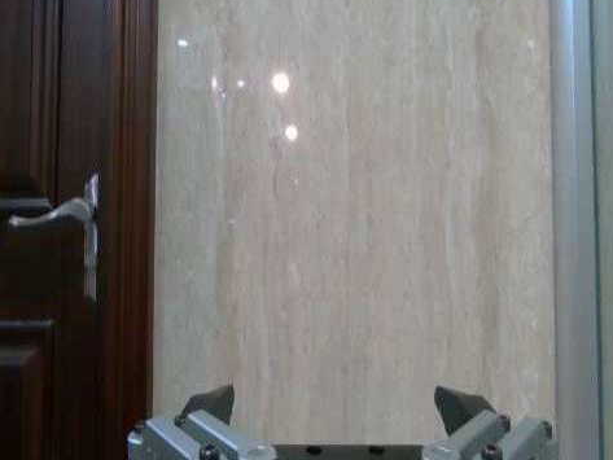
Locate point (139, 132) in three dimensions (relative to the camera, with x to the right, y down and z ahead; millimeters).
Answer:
(-206, -90, 525)

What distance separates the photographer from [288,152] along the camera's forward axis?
539 millimetres

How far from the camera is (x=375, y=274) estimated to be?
0.526m

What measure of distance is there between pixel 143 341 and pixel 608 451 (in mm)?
573

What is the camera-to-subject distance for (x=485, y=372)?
1.684 ft

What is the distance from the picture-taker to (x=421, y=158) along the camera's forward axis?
53.7 cm

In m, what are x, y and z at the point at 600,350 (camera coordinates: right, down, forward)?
(0.351, 0.108, 0.483)

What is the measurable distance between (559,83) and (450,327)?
0.272 metres

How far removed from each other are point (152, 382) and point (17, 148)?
1.194ft

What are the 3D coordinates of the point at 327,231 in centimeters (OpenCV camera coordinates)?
(2.7, 0.2, 53.1)

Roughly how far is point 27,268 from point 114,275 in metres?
0.217

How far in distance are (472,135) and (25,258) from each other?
654 mm

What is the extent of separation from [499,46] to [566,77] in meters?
0.087

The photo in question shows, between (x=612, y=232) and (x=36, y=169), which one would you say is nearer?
(x=612, y=232)

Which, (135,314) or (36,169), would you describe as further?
(36,169)

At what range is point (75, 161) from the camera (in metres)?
0.639

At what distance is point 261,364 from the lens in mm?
518

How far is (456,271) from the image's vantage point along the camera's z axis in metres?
0.525

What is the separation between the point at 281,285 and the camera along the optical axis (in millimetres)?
526

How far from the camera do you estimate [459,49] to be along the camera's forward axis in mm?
548

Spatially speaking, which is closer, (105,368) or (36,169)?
(105,368)
